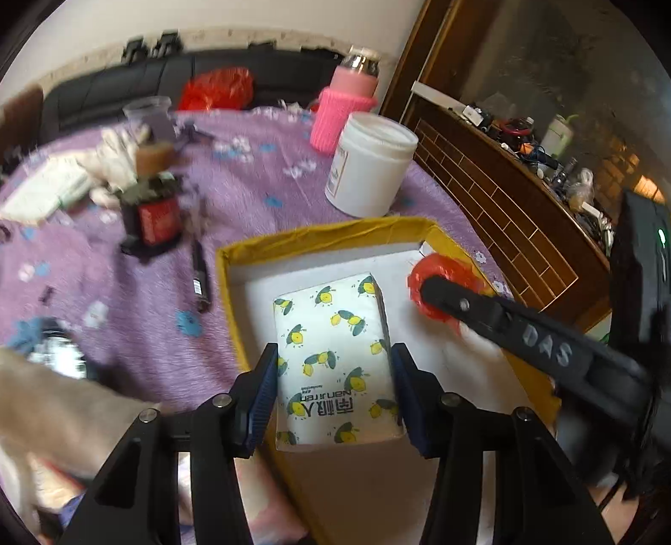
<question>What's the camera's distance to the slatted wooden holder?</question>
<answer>I don't see any slatted wooden holder in this image.</answer>
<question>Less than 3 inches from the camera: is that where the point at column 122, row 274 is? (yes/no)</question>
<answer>no</answer>
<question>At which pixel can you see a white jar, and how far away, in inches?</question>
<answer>column 371, row 165, 9.9 inches</answer>
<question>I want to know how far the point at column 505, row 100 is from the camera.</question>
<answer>30.7 inches</answer>
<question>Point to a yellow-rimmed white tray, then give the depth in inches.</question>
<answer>column 320, row 237, 8.4 inches</answer>
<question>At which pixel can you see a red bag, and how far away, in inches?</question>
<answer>column 431, row 264, 6.6 inches</answer>
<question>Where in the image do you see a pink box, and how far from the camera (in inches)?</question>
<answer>No pink box in view, so I can't say.</answer>
